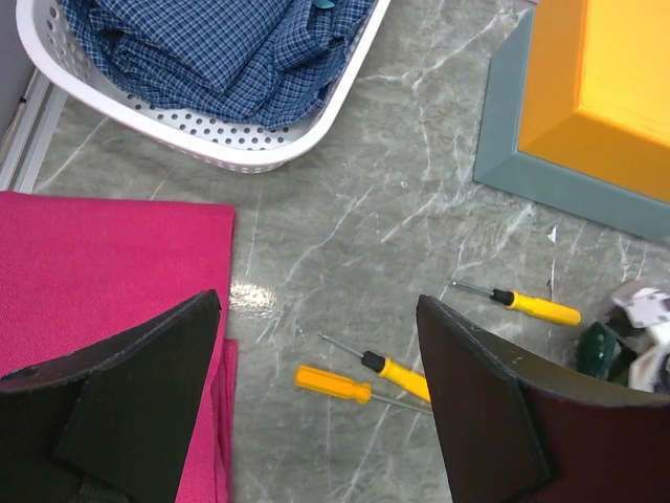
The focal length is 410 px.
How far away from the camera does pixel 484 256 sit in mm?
421

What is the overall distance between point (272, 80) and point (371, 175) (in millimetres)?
128

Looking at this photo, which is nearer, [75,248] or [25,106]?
[75,248]

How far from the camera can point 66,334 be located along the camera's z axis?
0.296 metres

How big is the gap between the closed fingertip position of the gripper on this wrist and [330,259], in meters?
0.236

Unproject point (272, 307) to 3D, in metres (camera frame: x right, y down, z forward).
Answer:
(-0.054, 0.047, 0.365)

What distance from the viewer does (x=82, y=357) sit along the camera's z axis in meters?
0.086

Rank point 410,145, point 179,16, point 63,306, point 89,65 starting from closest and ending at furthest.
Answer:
point 63,306, point 179,16, point 89,65, point 410,145

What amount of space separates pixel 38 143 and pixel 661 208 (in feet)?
1.899

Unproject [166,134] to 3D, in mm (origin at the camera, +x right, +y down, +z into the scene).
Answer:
(-117, -84, 286)

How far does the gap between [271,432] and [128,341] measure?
281 millimetres

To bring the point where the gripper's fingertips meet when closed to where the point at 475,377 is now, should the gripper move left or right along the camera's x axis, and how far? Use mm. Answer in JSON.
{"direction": "right", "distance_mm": 37}

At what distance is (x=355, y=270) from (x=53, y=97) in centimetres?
31.5

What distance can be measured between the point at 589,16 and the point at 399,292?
273mm

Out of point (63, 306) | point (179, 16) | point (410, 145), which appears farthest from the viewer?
point (410, 145)

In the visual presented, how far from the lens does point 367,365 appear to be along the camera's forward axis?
0.362 m

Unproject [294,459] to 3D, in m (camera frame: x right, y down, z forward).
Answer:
(-0.033, 0.173, 0.345)

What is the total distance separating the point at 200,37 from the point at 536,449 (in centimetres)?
37.3

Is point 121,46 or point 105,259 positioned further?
point 121,46

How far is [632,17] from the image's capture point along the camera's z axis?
0.326 m

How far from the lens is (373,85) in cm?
43.3

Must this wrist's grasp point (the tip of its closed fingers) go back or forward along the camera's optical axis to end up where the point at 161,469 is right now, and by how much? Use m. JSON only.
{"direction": "back", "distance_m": 0.047}

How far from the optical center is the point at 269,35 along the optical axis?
0.379 meters

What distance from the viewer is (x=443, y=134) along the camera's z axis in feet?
1.441

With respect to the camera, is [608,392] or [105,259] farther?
[105,259]

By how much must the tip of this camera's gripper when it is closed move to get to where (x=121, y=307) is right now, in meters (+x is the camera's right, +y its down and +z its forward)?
(-0.155, 0.023, 0.161)

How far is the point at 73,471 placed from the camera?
70 millimetres
